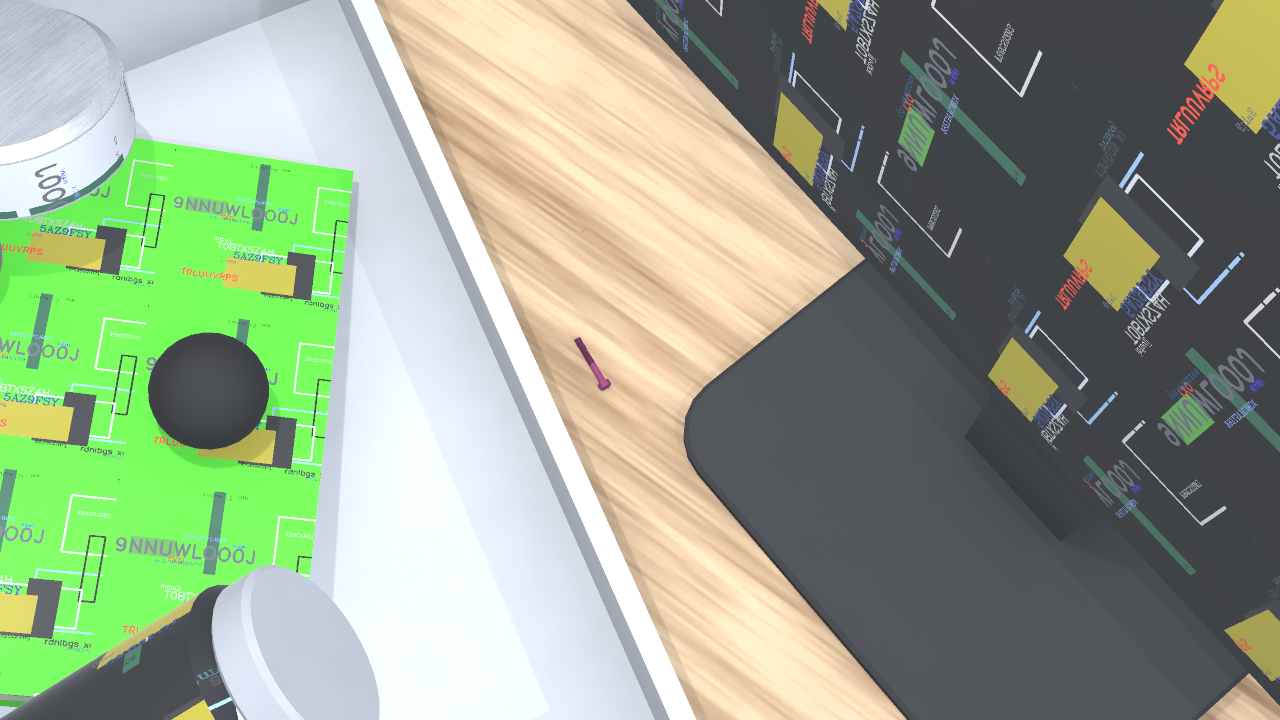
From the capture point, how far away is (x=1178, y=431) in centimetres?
47.6

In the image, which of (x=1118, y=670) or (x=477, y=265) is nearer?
(x=477, y=265)

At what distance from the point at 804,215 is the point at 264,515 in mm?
256

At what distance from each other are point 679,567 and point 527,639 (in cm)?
6.6

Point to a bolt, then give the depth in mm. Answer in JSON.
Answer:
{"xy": [593, 365], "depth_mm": 683}

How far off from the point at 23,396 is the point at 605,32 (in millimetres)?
289

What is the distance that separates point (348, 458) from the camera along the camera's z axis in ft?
2.208

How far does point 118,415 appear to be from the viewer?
0.620 m

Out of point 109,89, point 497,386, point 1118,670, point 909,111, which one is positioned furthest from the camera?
point 497,386

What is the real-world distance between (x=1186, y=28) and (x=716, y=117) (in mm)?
383

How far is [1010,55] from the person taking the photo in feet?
1.365

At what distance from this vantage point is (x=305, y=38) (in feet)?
2.398

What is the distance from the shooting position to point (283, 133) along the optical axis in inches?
28.24

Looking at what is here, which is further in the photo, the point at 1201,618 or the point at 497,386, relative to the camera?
the point at 497,386

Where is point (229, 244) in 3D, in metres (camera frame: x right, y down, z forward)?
(-0.164, -0.046, 0.665)

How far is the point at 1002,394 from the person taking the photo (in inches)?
22.55

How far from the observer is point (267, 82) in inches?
28.53

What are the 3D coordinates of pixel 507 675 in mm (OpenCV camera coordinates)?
(-51, 122, 646)
